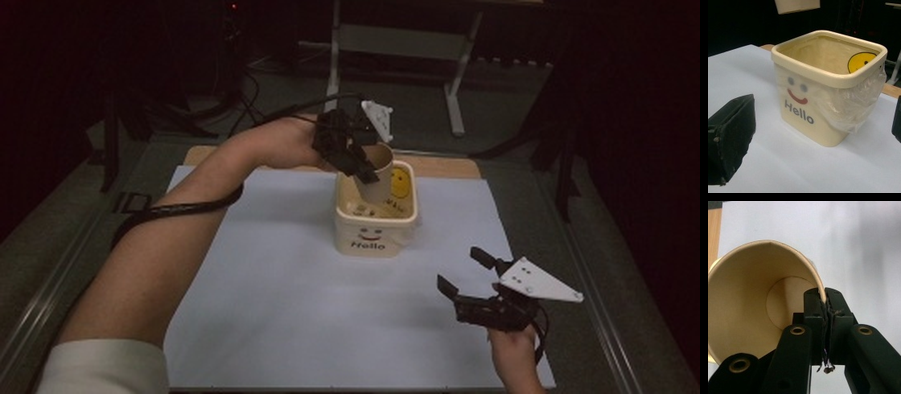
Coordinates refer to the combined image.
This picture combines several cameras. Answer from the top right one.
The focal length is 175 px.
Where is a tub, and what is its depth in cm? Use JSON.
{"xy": [825, 84], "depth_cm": 23.5}
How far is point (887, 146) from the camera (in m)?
0.31
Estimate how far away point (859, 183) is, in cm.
25.8
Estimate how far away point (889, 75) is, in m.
1.83
